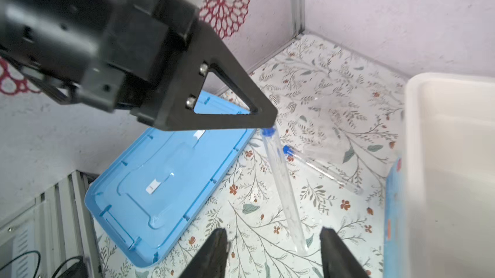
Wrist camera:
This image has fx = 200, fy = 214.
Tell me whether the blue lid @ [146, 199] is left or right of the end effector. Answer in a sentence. To grasp the blue lid @ [146, 199], the jaws have to slide left.
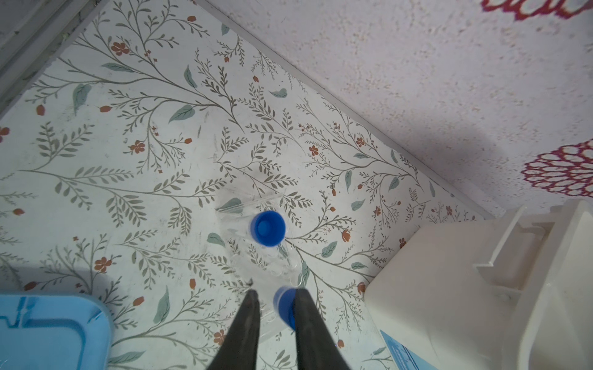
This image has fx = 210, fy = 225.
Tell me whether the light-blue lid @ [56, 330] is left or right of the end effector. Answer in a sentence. To grasp the light-blue lid @ [56, 330], the jaws have to slide left.
